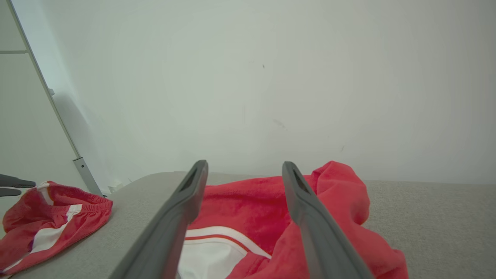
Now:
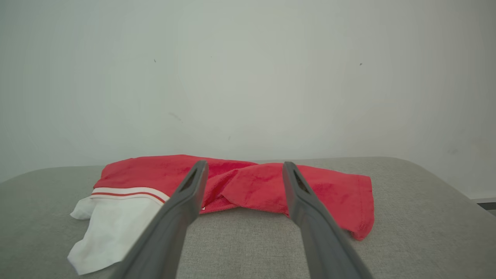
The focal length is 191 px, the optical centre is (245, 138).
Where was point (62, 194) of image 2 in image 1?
hidden
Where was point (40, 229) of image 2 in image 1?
hidden
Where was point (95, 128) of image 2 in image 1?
[202, 135]
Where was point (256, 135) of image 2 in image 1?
[382, 147]
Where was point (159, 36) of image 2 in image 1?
[269, 38]
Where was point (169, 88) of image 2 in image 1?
[276, 94]
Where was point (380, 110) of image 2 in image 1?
out of view
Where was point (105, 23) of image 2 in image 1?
[216, 33]
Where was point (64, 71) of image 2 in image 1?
[180, 83]
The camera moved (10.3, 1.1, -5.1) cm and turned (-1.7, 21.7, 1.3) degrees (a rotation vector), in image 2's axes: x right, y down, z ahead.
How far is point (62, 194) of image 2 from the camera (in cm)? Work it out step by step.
Same point in image 1: hidden, so can't triangulate
Estimated depth ≈ 34.4 cm
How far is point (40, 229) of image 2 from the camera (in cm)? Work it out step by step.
Same point in image 1: hidden, so can't triangulate
Estimated depth ≈ 26.1 cm
